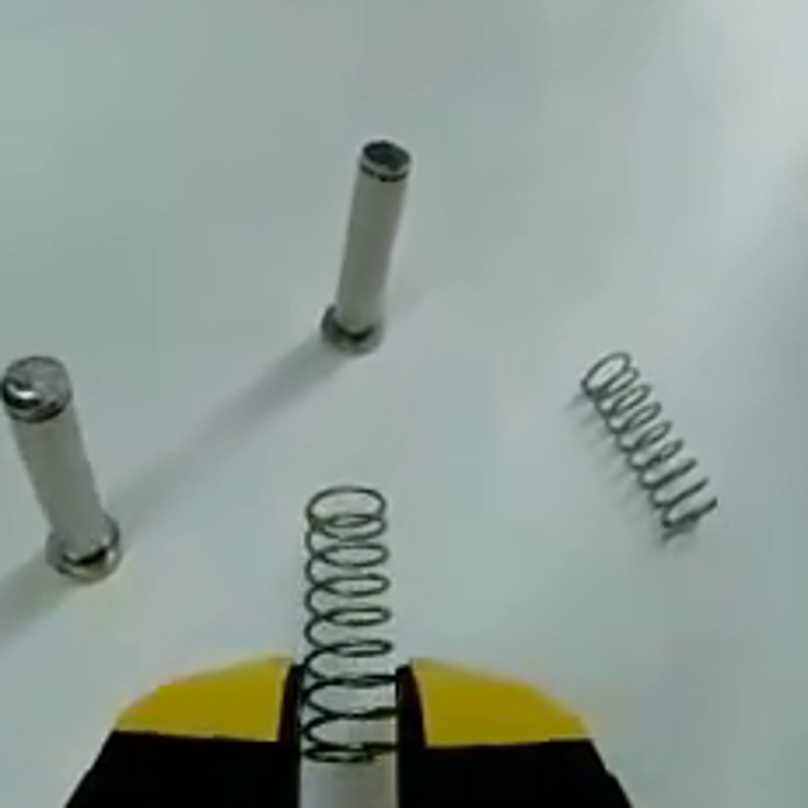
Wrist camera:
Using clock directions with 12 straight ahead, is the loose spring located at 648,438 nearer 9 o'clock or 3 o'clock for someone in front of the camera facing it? 9 o'clock
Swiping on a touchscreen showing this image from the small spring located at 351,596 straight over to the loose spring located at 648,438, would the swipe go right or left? right
